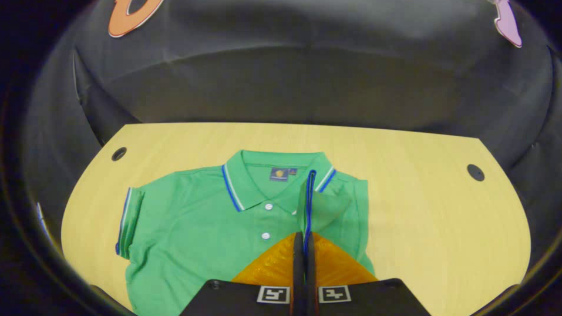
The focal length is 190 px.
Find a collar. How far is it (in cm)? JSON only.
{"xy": [245, 193], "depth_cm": 25.5}
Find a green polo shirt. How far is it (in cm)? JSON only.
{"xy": [208, 215], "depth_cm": 22.3}
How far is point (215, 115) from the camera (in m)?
0.398
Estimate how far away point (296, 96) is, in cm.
36.1
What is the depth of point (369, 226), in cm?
22.1
